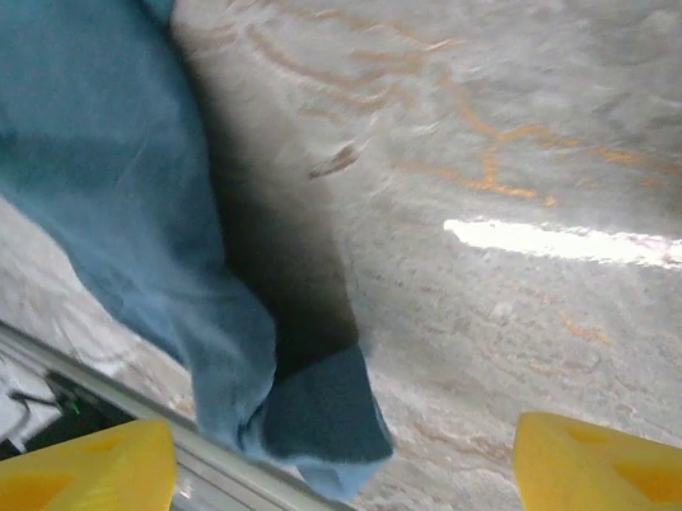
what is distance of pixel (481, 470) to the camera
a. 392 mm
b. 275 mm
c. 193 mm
c
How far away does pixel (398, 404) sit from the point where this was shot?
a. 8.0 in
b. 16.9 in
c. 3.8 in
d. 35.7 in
a
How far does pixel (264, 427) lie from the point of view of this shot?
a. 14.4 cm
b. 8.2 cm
a
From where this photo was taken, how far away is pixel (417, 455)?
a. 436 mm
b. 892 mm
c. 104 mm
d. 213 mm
d
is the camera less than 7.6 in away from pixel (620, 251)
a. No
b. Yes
b
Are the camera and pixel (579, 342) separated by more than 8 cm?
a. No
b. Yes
b
